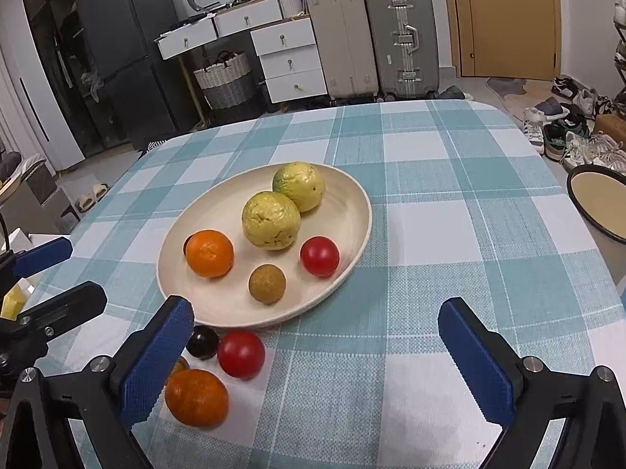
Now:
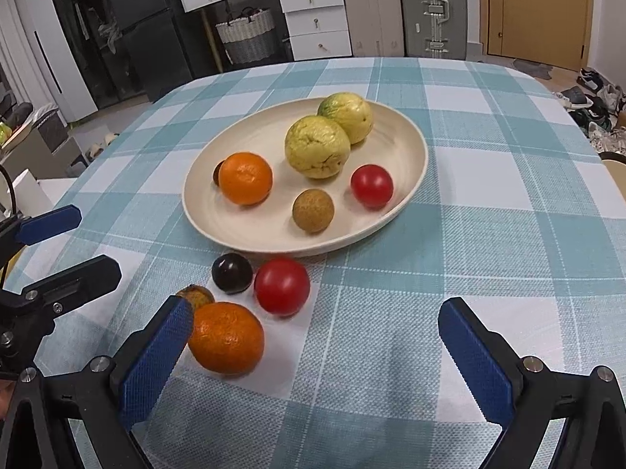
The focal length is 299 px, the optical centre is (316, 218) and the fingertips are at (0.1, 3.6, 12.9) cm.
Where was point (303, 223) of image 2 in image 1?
[258, 297]
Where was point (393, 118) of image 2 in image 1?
[344, 181]
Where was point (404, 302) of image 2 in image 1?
[348, 364]
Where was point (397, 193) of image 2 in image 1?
[345, 260]
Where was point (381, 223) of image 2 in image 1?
[327, 292]
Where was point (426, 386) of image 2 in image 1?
[368, 436]
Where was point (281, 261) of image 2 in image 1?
[239, 333]
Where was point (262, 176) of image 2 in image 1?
[222, 253]
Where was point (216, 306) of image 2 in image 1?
[188, 373]
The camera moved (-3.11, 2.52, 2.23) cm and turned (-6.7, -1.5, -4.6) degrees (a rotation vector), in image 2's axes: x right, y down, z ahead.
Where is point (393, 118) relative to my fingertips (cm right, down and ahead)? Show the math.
Same point in image 1: (344, 181)
Lens distortion: too large to triangulate
Depth ~ 25.2 cm
Right of the camera ~ 6.9 cm
Down from the camera ~ -9.0 cm
From the fingertips = (right, down, depth) - fingertips = (6.9, -9.0, 25.2) - (0.1, 3.6, 12.9) = (6.8, -12.6, 12.3) cm
Between the fingers? no
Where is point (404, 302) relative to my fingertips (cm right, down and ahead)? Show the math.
Same point in image 1: (348, 364)
Lens distortion: large, but it has little effect on this depth
With the camera's turn undone = (348, 364) rotated by (6.7, 1.5, 4.6) degrees = (344, 325)
Parallax in x = 344 - 404 = -60 px
Pixels from centre = 344 - 316 = 28 px
Depth = (focal length * move right - pixels from centre * move ahead) / parallax = (299 * (-3.11) - 28 * 2.23) / (-60) = (-929.89 - 62.44) / (-60) = -992.33 / (-60) = 16.5 cm
Right of the camera ~ 5.1 cm
Down from the camera ~ 4.9 cm
From the fingertips = (right, down, depth) - fingertips = (5.1, 4.9, 16.5) - (0.1, 3.6, 12.9) = (5.0, 1.3, 3.6) cm
Between the fingers? no
